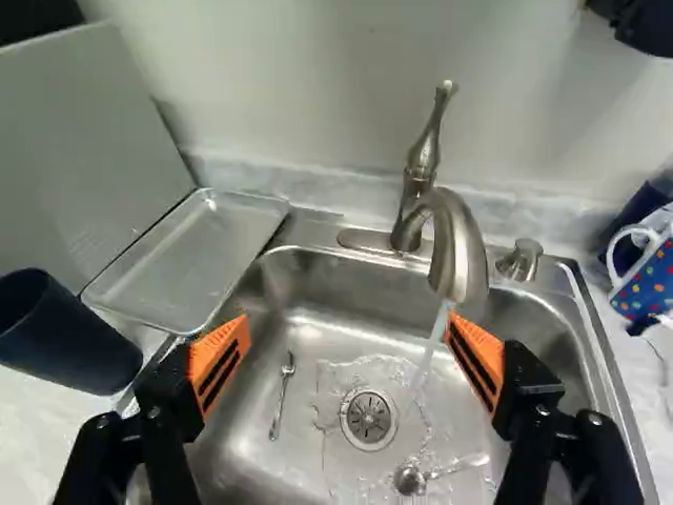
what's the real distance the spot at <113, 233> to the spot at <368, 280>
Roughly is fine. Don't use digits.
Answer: Forty-five centimetres
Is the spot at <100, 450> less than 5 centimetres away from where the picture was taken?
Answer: No
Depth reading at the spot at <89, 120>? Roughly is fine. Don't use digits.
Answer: Thirty-five centimetres
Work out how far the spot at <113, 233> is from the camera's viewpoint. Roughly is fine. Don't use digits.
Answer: Forty-two centimetres
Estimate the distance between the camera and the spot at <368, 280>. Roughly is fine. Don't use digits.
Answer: Forty-nine centimetres
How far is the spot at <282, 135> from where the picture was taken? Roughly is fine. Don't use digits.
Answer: Forty-nine centimetres
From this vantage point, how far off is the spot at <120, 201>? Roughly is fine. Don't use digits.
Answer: Forty-two centimetres
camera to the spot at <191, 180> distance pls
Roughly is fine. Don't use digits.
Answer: Fifty-six centimetres
